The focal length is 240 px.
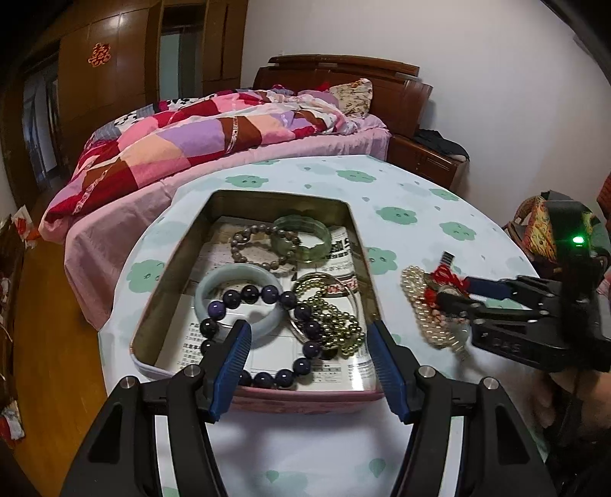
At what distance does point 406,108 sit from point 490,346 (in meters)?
1.790

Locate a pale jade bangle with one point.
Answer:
(201, 296)

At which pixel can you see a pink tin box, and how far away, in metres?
[267,398], 0.102 metres

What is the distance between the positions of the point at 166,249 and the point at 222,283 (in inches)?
3.22

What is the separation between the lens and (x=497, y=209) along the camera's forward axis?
1.364 metres

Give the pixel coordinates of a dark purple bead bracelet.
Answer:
(267,337)

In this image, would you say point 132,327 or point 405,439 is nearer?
point 405,439

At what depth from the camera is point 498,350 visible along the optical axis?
0.105m

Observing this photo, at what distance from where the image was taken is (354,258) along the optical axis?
0.697 ft

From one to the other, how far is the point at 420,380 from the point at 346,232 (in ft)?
0.630

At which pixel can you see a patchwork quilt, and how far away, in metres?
[199, 142], 0.703 metres

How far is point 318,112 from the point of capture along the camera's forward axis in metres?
1.179

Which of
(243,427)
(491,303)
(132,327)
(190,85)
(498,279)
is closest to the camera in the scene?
(243,427)

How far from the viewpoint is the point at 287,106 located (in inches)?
45.54

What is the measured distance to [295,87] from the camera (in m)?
1.829

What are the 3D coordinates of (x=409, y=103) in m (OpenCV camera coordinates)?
(0.732, -1.156, 1.296)

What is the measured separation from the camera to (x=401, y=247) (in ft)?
0.882

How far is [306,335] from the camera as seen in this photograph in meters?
0.158

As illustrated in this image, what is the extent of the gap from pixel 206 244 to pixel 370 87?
1.851 m

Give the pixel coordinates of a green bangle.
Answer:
(306, 239)

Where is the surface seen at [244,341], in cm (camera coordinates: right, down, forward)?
(-3.0, 3.7, 10.3)

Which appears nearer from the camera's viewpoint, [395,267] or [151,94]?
[395,267]

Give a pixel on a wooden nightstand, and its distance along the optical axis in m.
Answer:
(424,161), 1.328 m
